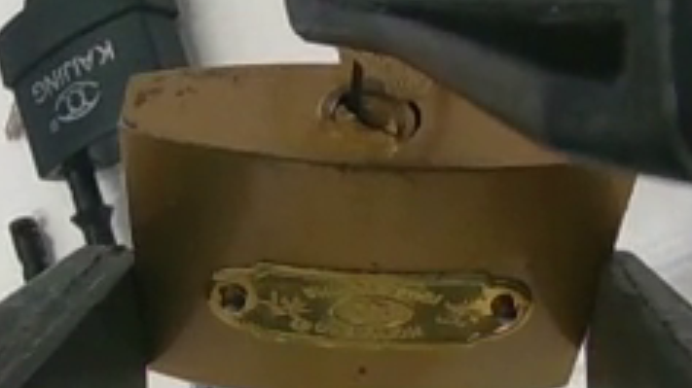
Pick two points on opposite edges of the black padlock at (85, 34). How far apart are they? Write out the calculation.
True span ≈ 5.6 cm
Endpoints: (1, 63), (175, 5)
Apparent span = √((175 − 1)² + (63 − 5)²) = 183 px
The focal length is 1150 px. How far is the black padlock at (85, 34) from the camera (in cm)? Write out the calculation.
Distance = focal length × true span / apparent span = 1150 × 5.6 / 183 = 35.2 cm
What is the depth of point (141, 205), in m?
0.134
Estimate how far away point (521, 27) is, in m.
0.069
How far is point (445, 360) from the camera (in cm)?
13.5
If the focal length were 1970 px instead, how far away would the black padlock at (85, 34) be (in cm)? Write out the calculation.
Distance = focal length × true span / apparent span = 1970 × 5.6 / 183 = 60.3 cm
